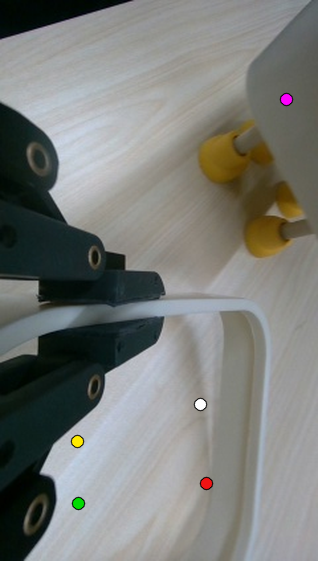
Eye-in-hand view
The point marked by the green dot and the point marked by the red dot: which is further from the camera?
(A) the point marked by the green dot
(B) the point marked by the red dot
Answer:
B
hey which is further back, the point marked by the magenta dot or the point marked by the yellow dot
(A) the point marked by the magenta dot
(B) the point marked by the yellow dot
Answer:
B
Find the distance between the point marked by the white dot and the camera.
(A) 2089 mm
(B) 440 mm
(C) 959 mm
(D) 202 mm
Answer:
D
